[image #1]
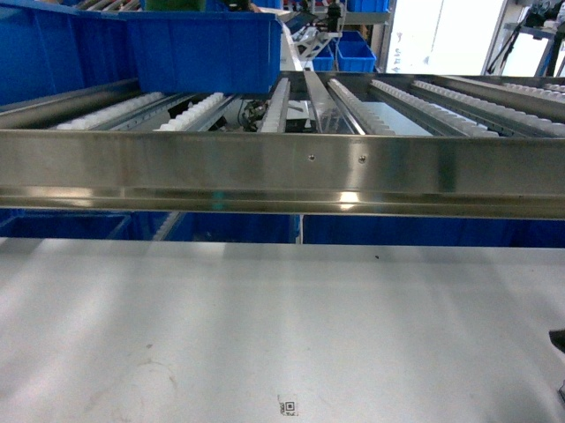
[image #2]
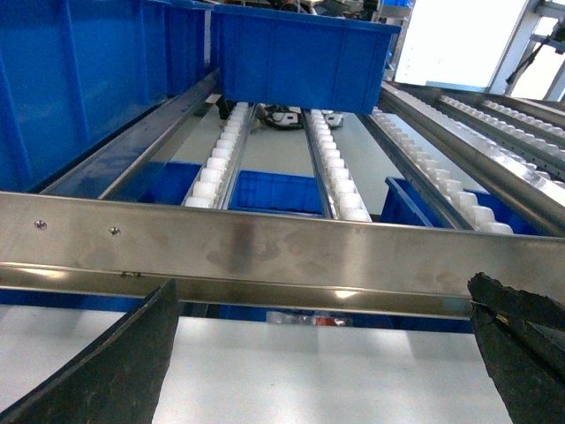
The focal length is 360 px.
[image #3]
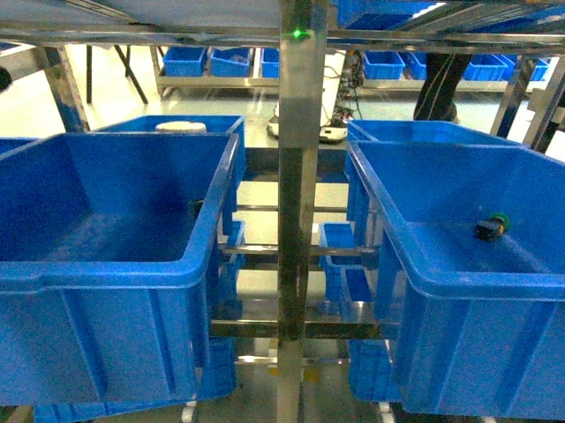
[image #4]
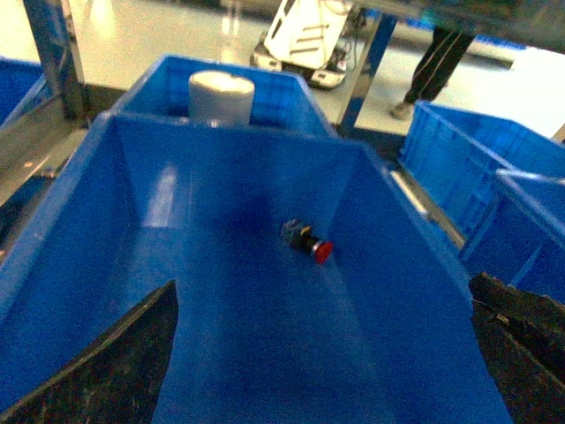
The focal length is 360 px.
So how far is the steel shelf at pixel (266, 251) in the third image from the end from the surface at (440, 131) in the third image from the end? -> ~51 centimetres
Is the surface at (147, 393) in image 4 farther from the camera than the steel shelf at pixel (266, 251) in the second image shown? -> nope
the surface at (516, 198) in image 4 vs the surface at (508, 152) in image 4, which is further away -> the surface at (508, 152) in image 4
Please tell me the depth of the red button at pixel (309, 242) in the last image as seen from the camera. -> ~54 centimetres
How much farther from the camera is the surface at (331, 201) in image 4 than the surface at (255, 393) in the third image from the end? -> 21 centimetres
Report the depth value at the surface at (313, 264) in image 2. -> ~29 centimetres
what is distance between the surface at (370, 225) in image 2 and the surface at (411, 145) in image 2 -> ~37 centimetres
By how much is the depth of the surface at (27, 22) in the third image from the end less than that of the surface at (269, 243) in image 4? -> 27 centimetres
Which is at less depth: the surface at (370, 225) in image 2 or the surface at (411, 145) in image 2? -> the surface at (370, 225) in image 2
